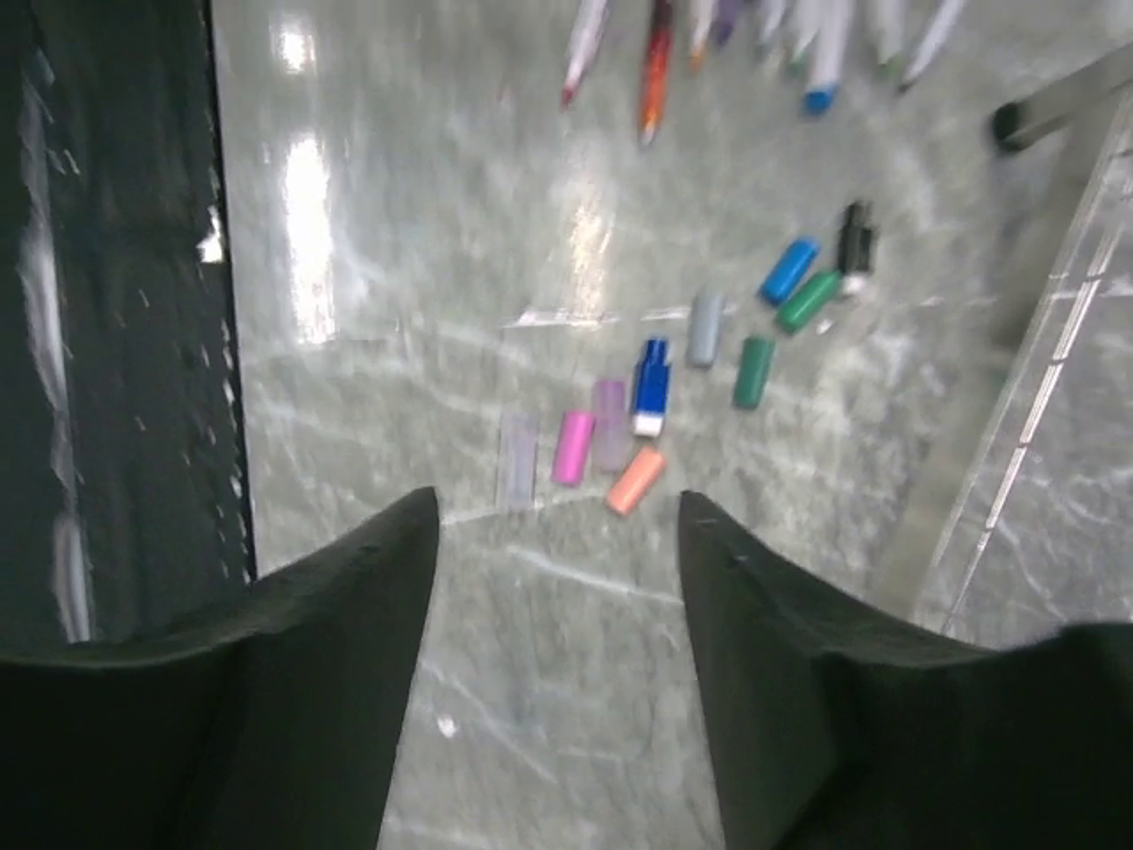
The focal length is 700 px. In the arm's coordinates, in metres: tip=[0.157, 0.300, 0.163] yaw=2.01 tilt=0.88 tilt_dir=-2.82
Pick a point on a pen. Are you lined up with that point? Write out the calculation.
Pen: pixel (588, 36)
Going straight down, the gripper lands at: (520, 461)
Offset right in the picture ≈ 0.028 m
Offset up in the picture ≈ 0.181 m
Picture right, in the arm's axes = (cos(yaw), sin(yaw)) = (cos(2.01), sin(2.01)) = (-0.425, 0.905)
Picture up, in the arm's axes = (-sin(yaw), cos(yaw)) = (-0.905, -0.425)
Move = offset right × picture right + offset up × picture up = 0.028 × (-0.425, 0.905) + 0.181 × (-0.905, -0.425) = (-0.176, -0.052) m
New position = tip + move = (0.157, 0.300) + (-0.176, -0.052) = (-0.019, 0.248) m
Length of the move = √((-0.176)² + (-0.052)²) = 0.184 m
Lined up (within 0.02 m)? 0.184 ≥ 0.02, so no
